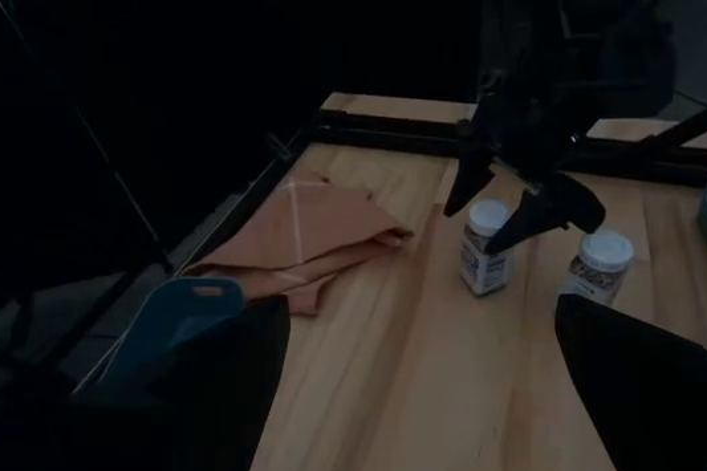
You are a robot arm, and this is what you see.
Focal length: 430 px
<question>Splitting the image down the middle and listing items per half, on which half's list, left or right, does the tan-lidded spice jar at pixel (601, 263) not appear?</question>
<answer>Left</answer>
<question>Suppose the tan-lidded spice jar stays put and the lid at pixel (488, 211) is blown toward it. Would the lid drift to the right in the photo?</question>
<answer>Yes</answer>
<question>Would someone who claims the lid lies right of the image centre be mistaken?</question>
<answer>No</answer>
